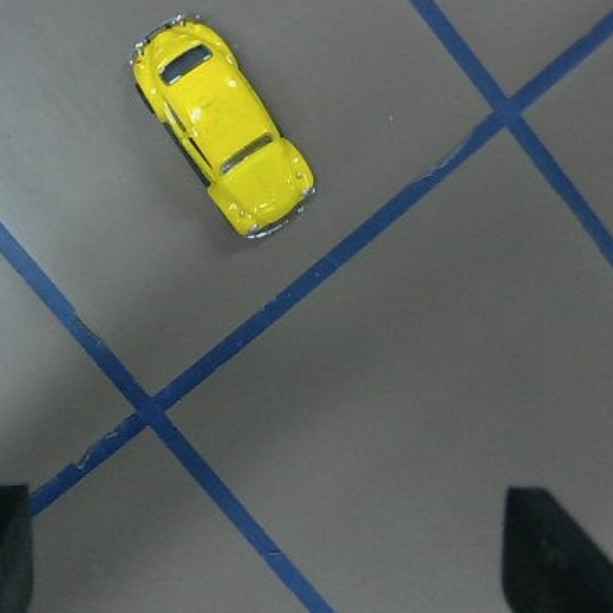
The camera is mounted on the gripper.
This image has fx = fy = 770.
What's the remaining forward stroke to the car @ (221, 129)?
8 in

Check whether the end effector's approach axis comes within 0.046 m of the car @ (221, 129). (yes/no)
no

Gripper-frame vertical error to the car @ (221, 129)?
3 in up

